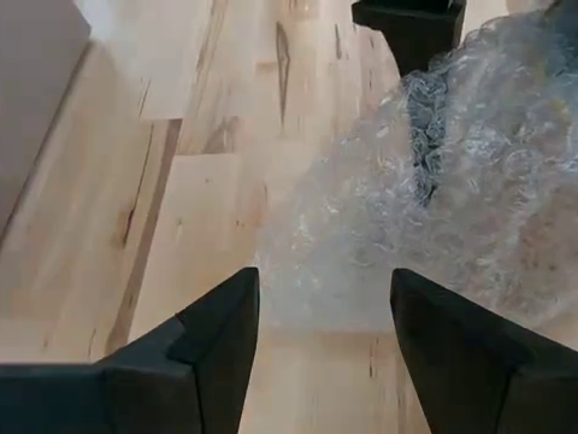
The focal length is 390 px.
Prompt: the depth at the spot at (118, 82)?
(A) 0.097 meters (B) 0.469 meters (C) 0.277 meters (D) 0.163 meters
Response: (C)

Prompt: Can you estimate how far the spot at (198, 344) is from the spot at (63, 172)?
(A) 0.348 meters (B) 0.225 meters
Response: (B)

Prompt: If I drew a straight line from the spot at (276, 76) to the spot at (311, 54), how long would it be?
Response: 0.029 meters

Prompt: From where this photo was taken, how far away is the spot at (311, 54)?
(A) 0.509 meters (B) 0.263 meters
Response: (B)

Prompt: Guess how far the spot at (251, 250) is from the lens.
(A) 0.201 meters (B) 0.426 meters
Response: (A)

Prompt: What's the depth to the spot at (226, 64)?
(A) 2.525 meters (B) 1.199 meters (C) 0.570 meters (D) 0.271 meters
Response: (D)

Prompt: distance camera the spot at (276, 76)
(A) 0.084 meters (B) 0.148 meters (C) 0.259 meters
Response: (C)

